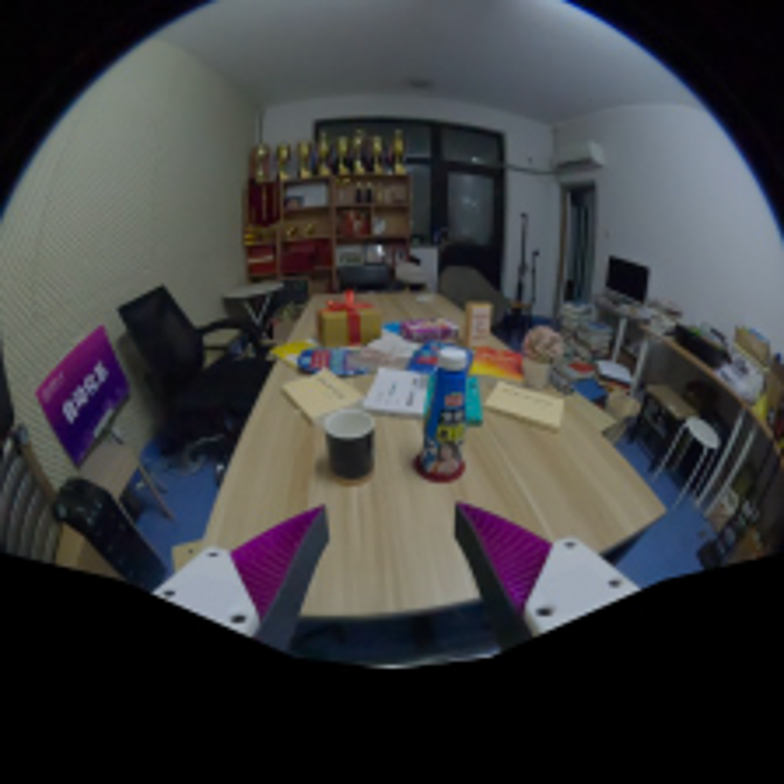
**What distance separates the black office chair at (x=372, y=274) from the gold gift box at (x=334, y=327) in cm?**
~169.9 cm

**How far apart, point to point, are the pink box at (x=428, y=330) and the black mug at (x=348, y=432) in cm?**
~67.9 cm

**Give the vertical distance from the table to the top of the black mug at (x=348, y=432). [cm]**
~9.9 cm

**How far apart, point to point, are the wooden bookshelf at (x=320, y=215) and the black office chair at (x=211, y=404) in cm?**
~267.4 cm

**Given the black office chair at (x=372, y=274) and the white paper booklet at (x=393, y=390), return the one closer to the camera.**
the white paper booklet

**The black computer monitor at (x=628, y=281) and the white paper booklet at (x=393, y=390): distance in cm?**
~276.5 cm

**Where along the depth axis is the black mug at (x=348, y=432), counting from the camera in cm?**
~50.9 cm

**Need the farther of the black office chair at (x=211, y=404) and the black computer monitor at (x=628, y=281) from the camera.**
the black computer monitor

